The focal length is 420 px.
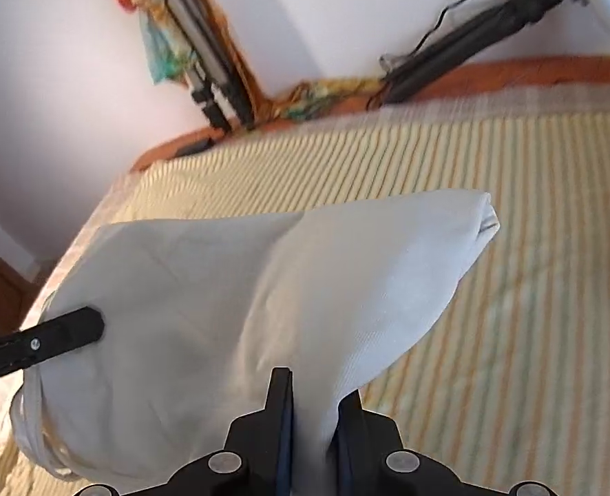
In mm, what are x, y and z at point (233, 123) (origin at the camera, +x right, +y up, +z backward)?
(-95, 165, -542)

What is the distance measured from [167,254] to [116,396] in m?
0.078

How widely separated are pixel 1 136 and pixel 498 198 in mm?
1132

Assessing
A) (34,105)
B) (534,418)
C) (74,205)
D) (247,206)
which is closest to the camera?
(534,418)

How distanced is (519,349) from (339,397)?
0.462ft

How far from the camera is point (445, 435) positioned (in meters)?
0.181

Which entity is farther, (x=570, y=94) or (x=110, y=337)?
(x=570, y=94)

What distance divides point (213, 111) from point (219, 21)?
0.128 meters

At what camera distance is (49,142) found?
81.2 cm

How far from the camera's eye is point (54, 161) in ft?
2.870

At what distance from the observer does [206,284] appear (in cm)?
19.9

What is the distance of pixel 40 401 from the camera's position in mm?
176

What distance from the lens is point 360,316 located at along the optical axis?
0.105 meters

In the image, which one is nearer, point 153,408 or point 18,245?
point 153,408

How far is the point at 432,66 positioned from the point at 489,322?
26.0 centimetres

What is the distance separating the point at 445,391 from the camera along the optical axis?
19.4 cm

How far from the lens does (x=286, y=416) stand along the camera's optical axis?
0.304ft

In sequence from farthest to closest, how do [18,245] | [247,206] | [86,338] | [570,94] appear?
1. [18,245]
2. [247,206]
3. [570,94]
4. [86,338]

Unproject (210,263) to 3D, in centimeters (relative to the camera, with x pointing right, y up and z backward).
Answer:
(-4.6, -0.7, -20.4)

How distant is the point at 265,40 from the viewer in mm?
472

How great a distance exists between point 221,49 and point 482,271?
1.256 feet

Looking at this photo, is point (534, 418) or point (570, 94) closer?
point (534, 418)

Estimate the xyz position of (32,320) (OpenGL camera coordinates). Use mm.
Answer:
(-393, -99, -512)
